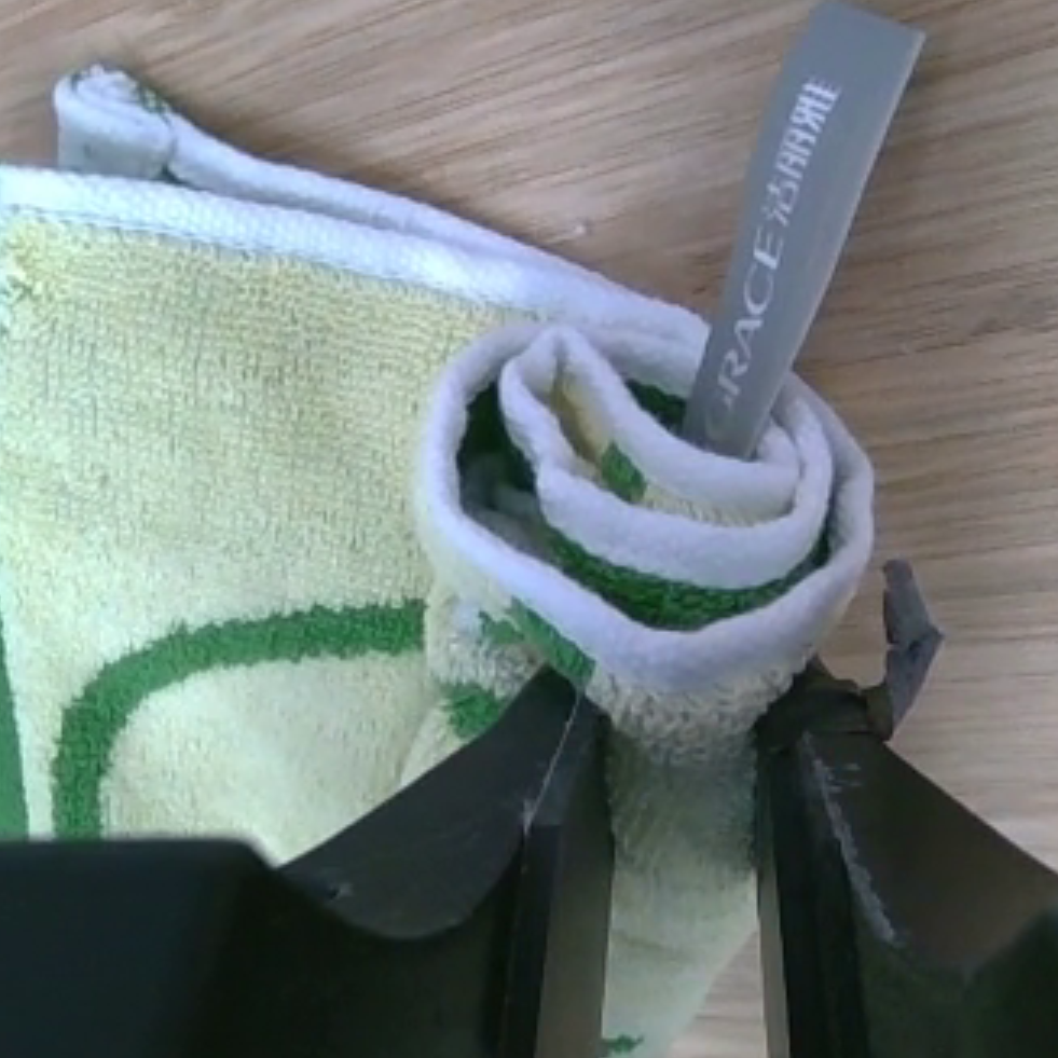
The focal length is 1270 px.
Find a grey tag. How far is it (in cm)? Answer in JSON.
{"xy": [852, 59], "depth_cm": 12.5}
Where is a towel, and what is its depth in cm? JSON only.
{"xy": [263, 457], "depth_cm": 16.0}
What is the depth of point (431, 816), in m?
0.091
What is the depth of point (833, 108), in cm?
12.7
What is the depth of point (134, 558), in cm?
16.9
